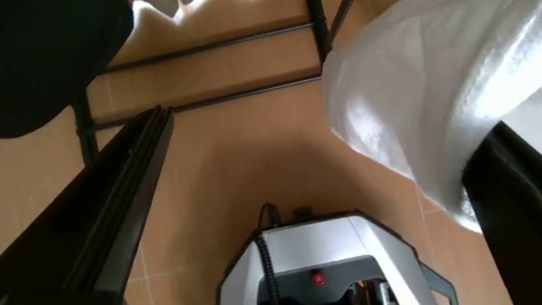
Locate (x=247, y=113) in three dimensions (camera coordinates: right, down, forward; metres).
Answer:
(-0.070, -0.119, 1.111)

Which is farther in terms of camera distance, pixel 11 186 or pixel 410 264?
pixel 11 186

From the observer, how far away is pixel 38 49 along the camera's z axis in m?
0.369

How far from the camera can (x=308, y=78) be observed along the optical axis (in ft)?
3.606

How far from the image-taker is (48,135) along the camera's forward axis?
1113mm

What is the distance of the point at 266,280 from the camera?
34.29 inches

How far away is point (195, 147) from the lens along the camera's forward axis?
1108mm

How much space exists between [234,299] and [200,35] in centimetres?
74.8

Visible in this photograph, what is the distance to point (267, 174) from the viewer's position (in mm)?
1103

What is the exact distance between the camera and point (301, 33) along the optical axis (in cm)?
111.4

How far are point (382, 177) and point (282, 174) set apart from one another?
299 millimetres

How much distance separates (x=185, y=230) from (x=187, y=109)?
1.171ft

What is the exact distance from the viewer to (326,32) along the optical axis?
1084mm

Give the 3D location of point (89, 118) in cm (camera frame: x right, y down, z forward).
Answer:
(-54.0, -10.4, 110.8)

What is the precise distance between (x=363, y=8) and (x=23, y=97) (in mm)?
956

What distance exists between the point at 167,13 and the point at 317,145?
0.600m

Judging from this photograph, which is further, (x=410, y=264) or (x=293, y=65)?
(x=293, y=65)

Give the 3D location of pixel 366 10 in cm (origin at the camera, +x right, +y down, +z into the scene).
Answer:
(29.2, -43.1, 109.0)

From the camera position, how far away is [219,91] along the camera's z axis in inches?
43.70

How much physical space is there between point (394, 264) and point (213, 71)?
725 millimetres
